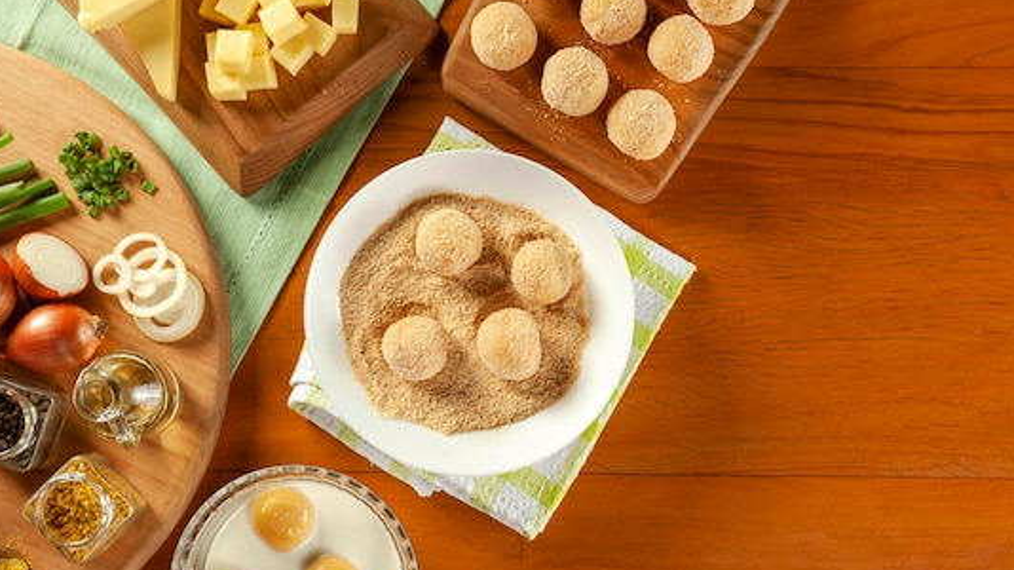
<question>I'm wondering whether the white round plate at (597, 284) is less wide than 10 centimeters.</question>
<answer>no</answer>
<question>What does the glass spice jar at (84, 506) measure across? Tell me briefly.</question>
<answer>Around 6.0 centimeters across.</answer>
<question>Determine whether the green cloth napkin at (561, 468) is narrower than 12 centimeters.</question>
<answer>no</answer>
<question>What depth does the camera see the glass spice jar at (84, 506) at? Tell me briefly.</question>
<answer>About 102.0 centimeters from the camera.</answer>
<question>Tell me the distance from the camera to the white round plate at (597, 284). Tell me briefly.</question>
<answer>Roughly 105.6 centimeters.</answer>
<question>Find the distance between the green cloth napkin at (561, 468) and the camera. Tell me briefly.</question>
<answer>Around 107.7 centimeters.</answer>
